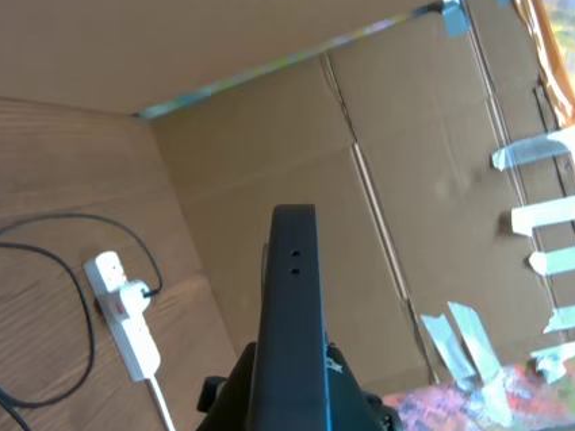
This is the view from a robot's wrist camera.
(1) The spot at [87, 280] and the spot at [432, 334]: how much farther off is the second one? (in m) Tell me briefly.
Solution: 0.336 m.
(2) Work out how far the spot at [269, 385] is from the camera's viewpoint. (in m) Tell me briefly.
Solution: Estimated at 0.069 m.
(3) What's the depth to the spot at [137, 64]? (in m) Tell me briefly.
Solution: Close to 0.692 m.
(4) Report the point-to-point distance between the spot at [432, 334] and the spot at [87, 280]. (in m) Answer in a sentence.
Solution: That's roughly 0.740 m.
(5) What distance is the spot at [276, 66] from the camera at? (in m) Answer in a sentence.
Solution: It's 0.979 m away.
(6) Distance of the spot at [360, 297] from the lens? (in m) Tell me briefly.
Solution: 1.021 m, roughly.
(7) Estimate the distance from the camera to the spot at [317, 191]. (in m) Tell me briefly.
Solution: 1.004 m, roughly.
